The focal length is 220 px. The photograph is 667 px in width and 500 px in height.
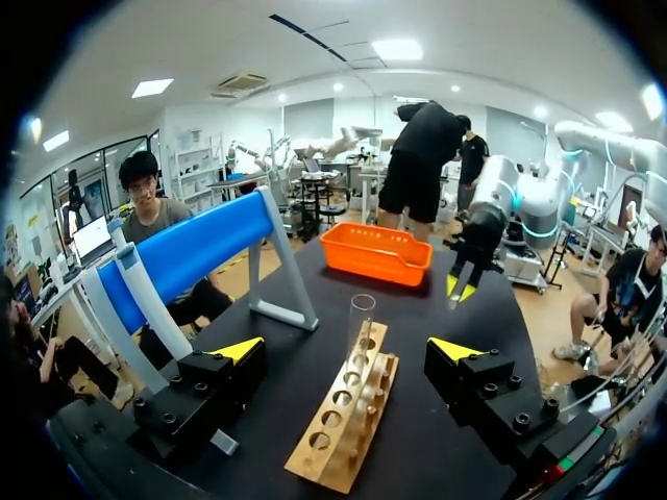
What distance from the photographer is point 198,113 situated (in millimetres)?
3132

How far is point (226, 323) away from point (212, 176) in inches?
192.12

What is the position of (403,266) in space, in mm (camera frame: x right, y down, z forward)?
(145, 14, 521)

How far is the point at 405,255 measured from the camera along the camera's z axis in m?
0.65

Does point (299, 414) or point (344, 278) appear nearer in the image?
point (299, 414)

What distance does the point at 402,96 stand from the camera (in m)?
3.87

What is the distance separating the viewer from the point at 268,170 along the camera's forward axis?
260.2cm

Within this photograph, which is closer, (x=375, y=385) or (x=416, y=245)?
(x=375, y=385)

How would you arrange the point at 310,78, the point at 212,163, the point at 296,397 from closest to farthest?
the point at 296,397 → the point at 310,78 → the point at 212,163

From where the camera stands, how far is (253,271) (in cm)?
41.2

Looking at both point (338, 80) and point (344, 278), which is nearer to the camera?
point (344, 278)

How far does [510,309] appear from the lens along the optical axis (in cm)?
43.8

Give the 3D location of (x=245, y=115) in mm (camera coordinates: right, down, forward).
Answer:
(-2488, -3680, 4308)

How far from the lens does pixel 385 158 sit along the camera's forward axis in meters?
4.30

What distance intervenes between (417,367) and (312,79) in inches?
173.56

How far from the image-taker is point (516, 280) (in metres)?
1.66

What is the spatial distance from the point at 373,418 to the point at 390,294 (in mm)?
315

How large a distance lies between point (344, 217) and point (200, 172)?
10.056ft

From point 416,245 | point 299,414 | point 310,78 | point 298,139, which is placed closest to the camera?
point 299,414

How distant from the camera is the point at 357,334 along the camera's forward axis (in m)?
0.19

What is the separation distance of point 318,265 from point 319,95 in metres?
5.39

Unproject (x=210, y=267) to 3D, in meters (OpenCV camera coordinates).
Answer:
(-0.158, 0.008, 0.227)

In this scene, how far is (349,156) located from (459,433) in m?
4.47
